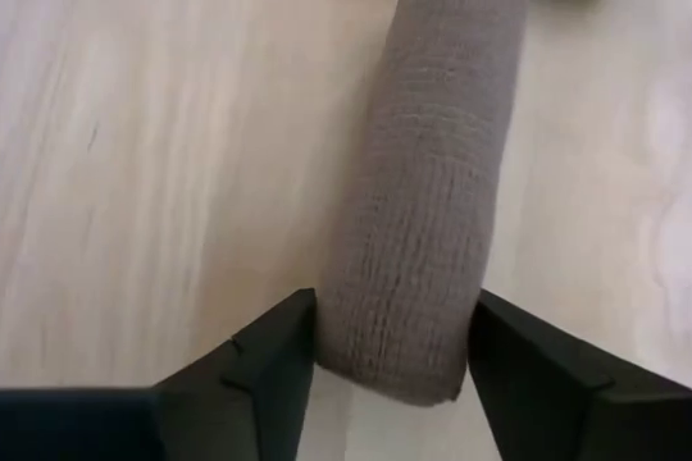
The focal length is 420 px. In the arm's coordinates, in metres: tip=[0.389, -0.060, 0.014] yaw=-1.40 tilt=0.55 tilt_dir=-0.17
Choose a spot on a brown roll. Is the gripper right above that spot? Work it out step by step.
Brown roll: at (415, 204)
Spot straight below the gripper: (387, 305)
Gap right in the image ≈ 0.001 m
Gap up in the image ≈ 0.022 m
Image right, in the arm's axes = (cos(yaw), sin(yaw)) = (cos(-1.40), sin(-1.40)) = (0.170, -0.985)
Image up, in the arm's axes = (-sin(yaw), cos(yaw)) = (0.985, 0.170)
Move = gap right × image right + gap up × image up = 0.001 × (0.170, -0.985) + 0.022 × (0.985, 0.170) = (0.022, 0.003) m
Target = tip + move = (0.389, -0.060) + (0.022, 0.003) = (0.411, -0.057) m
Length of the move = √(0.022² + 0.003²) = 0.022 m
Lined up (within 0.02 m)? 0.022 ≥ 0.02, so no
